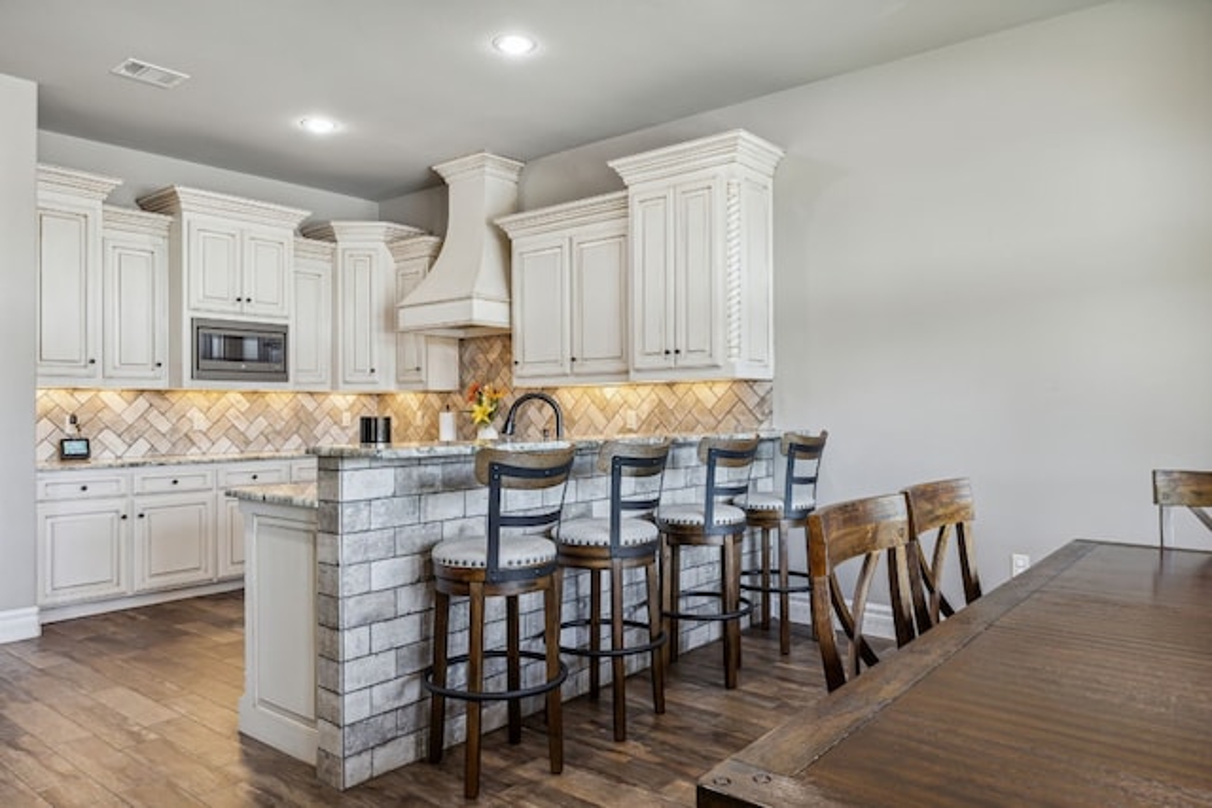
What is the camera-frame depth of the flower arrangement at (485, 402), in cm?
427.3
